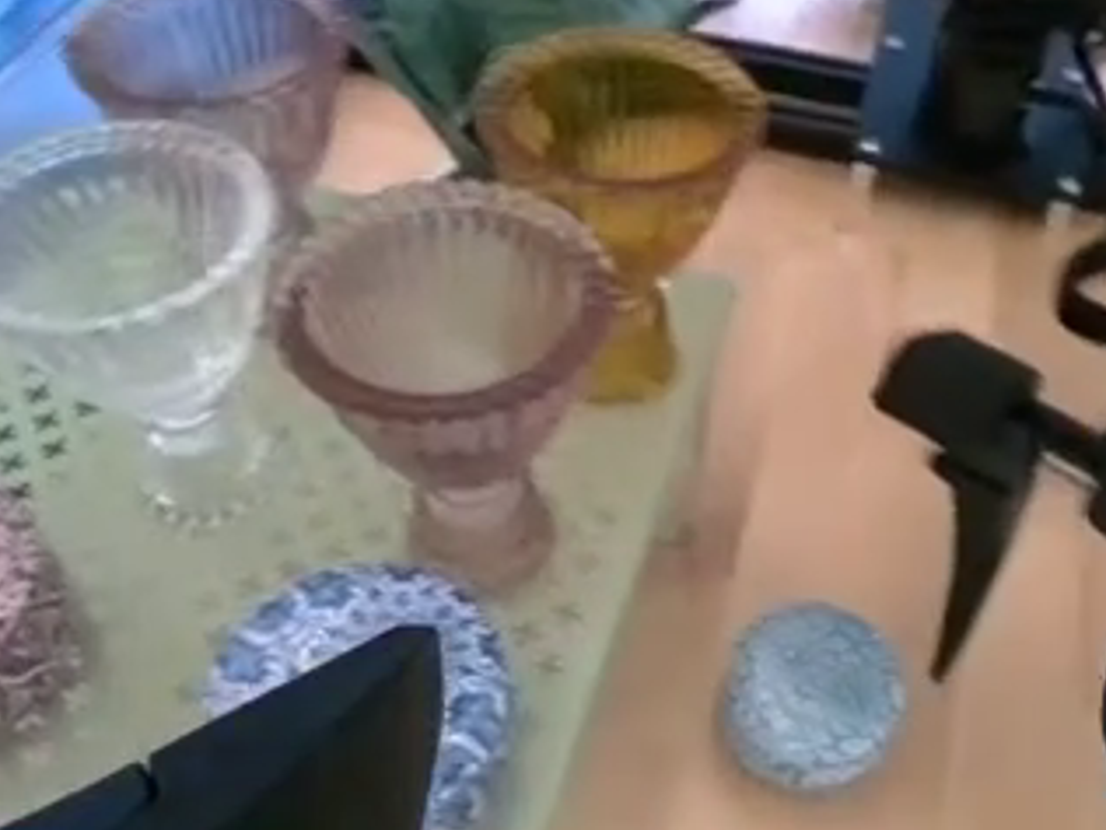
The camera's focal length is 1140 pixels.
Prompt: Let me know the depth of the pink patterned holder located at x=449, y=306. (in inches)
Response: 9.4in

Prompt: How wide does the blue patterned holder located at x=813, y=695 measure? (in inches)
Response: 2.4in

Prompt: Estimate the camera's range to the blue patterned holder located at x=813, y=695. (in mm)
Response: 383mm

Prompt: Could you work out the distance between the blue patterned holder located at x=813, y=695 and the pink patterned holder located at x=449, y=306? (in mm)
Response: 203mm

